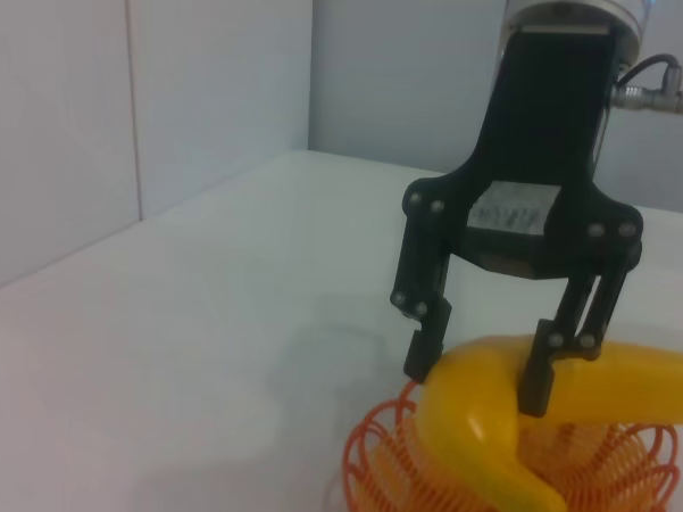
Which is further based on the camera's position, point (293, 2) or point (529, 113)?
point (293, 2)

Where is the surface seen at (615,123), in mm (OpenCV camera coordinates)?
(324, -157, 830)

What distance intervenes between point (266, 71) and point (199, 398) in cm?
50.2

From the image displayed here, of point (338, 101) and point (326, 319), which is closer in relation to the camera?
point (326, 319)

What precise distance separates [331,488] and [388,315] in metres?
0.188

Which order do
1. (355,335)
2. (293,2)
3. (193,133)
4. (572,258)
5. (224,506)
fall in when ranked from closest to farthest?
(572,258), (224,506), (355,335), (193,133), (293,2)

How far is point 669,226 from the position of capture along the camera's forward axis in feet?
2.436

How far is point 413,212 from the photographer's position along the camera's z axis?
0.995 ft

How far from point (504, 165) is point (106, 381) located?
26.6 cm

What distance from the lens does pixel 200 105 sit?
696mm

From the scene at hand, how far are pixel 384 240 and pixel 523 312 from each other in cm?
16.3

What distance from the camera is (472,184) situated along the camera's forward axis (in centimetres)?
29.5

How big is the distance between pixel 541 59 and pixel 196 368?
271mm

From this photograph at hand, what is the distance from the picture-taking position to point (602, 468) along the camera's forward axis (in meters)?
0.330

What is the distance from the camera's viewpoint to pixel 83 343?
450mm

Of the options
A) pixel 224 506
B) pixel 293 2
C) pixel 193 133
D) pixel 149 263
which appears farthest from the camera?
pixel 293 2

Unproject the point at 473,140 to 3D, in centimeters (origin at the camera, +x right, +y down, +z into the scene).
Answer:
(16.8, -14.8, 88.8)

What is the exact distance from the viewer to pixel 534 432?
34.9 cm

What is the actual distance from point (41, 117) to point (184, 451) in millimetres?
286

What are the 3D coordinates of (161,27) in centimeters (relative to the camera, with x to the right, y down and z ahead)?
(-15.8, -20.2, 61.6)

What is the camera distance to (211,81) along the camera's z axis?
70.6cm

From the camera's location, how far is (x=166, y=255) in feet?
1.913

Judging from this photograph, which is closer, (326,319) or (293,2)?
(326,319)
